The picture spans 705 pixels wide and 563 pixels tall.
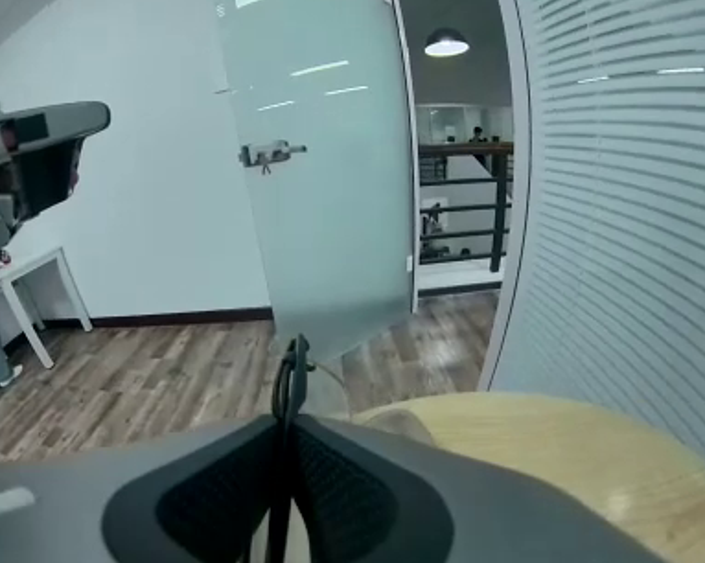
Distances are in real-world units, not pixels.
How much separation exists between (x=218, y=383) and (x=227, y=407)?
18.5 cm

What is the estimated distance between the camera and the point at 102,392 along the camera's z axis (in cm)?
111.7

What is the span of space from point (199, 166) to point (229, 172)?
7.09 inches

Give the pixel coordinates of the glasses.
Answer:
[289,378]

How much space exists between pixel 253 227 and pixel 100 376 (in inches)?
54.35

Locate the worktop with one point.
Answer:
(580, 479)

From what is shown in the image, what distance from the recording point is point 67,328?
1.664 m

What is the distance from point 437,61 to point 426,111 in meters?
0.636

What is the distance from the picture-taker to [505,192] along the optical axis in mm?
1802

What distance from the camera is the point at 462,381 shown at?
1272 millimetres

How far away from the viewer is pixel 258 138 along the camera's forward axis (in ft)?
2.732

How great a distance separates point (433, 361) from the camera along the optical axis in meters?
1.399

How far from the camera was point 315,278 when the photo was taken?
46.26 inches

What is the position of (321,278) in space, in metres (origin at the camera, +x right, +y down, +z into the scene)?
(-0.134, -0.012, 1.198)

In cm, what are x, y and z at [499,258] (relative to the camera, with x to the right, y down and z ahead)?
(108.8, -16.5, 201.2)

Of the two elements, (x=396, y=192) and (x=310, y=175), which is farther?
(x=396, y=192)

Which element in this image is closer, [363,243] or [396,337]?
[363,243]

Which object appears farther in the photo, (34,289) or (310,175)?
(34,289)

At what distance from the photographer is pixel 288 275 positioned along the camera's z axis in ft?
3.519
